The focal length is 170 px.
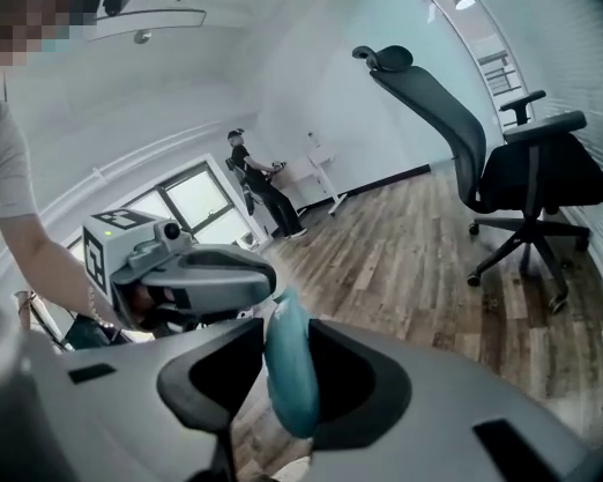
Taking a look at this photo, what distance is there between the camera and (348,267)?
1.312 m

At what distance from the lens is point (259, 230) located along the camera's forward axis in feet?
9.733

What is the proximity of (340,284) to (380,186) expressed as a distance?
1798 mm

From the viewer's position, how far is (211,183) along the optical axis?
2726 millimetres

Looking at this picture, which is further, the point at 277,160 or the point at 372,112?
the point at 277,160

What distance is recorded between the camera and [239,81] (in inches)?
90.47

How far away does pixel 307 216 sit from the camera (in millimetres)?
3120

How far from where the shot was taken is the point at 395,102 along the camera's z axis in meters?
1.536

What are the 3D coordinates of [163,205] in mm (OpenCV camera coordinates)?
(-2104, -543, 2191)

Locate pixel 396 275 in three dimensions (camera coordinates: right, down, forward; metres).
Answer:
(0.573, 0.209, 0.979)

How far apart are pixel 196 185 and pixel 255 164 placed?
1.225 meters

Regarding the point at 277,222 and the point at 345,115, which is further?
the point at 277,222

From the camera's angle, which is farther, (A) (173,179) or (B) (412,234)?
(A) (173,179)

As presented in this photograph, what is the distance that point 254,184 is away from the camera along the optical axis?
2204mm

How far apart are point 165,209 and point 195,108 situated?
176.1cm

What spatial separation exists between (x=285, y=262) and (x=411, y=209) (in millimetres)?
1402

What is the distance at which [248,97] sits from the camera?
243.4cm
